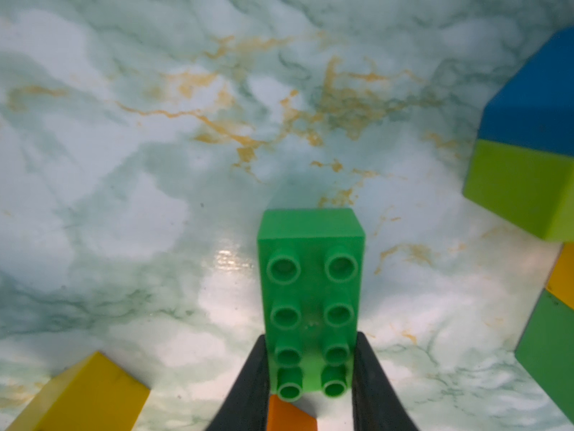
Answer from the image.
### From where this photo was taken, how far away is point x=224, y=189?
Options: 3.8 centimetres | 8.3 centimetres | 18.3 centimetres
8.3 centimetres

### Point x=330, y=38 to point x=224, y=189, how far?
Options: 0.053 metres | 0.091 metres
0.053 metres

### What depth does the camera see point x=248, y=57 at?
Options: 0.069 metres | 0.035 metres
0.069 metres

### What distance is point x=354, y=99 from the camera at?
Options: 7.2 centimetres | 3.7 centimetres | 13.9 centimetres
7.2 centimetres

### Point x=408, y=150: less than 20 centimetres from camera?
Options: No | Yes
Yes

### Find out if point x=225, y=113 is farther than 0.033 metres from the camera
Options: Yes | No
Yes

